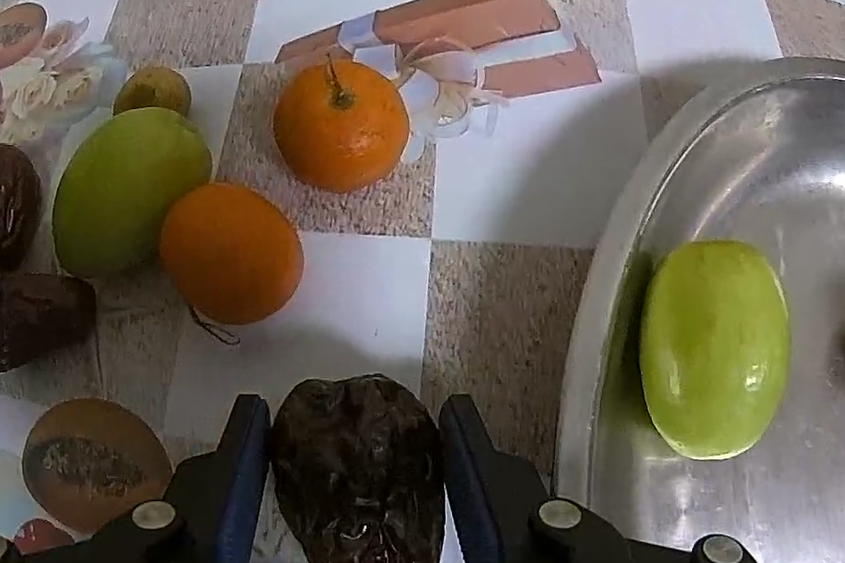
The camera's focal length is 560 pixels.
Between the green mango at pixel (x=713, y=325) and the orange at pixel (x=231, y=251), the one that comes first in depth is the green mango.
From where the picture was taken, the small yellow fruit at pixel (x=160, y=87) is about 16.1 cm away.
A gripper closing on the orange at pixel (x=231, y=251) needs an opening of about 3.1 cm.
